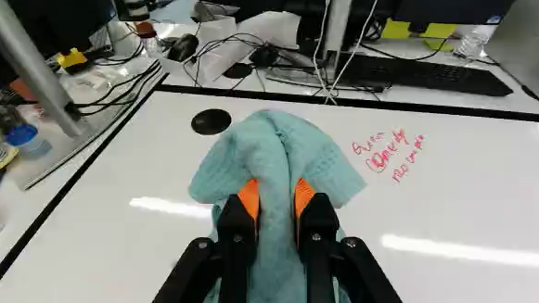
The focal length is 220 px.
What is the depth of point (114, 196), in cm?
36.1
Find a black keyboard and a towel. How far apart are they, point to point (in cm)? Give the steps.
Black keyboard: pixel (365, 70), depth ≈ 57.5 cm
Towel: pixel (275, 147), depth ≈ 15.9 cm
Difference in the image plane ≈ 31.2 cm
Depth difference = 57.5 − 15.9 = 41.6 cm
Total distance = √(difference in the image plane² + depth difference²) = √(31.2² + 41.6²) = 52.0 cm
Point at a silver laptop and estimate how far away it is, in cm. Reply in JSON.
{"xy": [517, 43], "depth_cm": 59.9}
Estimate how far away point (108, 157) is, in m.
0.416
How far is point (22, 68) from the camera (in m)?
0.367
